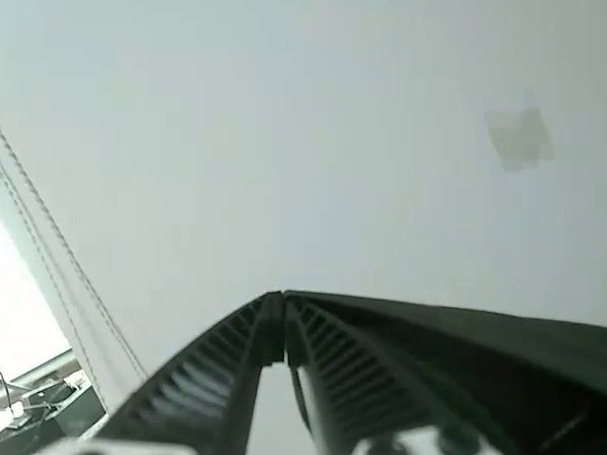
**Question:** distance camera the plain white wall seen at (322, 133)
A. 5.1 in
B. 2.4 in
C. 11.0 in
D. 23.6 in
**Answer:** D.

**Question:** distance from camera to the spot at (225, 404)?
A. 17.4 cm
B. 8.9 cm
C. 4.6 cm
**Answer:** B.

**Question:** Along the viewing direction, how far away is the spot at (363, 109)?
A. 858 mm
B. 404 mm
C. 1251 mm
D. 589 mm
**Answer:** D.

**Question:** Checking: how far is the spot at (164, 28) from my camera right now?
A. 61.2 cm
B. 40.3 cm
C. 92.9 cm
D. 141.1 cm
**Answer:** A.

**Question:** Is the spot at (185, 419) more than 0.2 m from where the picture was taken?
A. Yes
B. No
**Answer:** B.

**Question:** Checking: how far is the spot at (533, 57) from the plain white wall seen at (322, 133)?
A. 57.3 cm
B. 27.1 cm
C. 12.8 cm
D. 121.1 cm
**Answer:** B.

